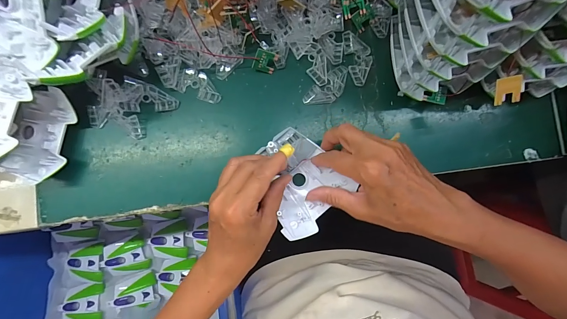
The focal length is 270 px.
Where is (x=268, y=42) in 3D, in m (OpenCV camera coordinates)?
(-0.018, -0.139, 0.321)

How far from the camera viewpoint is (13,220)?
30.4 centimetres

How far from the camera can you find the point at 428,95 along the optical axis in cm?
32.0

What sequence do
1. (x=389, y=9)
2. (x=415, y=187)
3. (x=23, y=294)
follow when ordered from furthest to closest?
(x=23, y=294)
(x=389, y=9)
(x=415, y=187)

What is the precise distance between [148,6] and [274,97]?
0.161 m

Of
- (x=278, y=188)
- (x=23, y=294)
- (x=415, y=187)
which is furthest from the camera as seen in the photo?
(x=23, y=294)

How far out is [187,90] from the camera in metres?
0.325

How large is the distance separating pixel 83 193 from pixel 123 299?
1.482 feet

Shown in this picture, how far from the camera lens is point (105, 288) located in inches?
25.65

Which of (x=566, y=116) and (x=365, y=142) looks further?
(x=566, y=116)

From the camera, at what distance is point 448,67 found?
27.2cm

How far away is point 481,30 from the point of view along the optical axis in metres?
0.226

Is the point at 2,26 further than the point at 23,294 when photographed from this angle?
No

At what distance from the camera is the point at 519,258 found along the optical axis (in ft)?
0.770

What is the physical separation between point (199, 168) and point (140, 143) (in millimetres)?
74

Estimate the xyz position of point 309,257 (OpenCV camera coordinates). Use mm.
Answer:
(44, 165, 448)

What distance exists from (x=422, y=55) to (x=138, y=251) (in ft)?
2.316

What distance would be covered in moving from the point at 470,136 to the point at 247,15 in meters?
0.311

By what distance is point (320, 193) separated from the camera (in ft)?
0.904

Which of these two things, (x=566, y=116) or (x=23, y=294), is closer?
(x=566, y=116)

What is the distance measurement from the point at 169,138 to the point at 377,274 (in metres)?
0.330

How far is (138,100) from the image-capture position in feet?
1.019

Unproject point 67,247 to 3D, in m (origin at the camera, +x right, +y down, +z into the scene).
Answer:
(-0.525, 0.214, 0.665)
